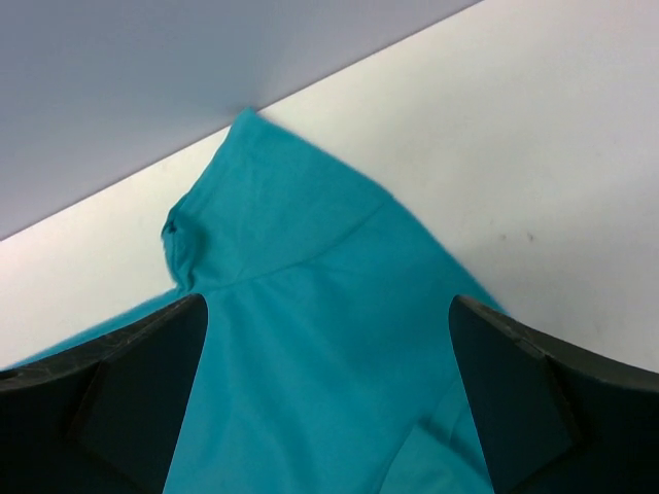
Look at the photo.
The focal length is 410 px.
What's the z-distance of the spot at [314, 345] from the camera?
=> Approximately 27.9 centimetres.
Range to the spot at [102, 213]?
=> It's about 34.8 centimetres away.
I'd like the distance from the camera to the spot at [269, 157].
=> It's 31.3 centimetres away.
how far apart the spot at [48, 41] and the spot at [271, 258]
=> Looks like 18.0 centimetres.
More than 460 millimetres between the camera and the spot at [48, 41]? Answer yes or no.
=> No
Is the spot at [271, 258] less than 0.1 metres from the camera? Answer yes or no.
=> No
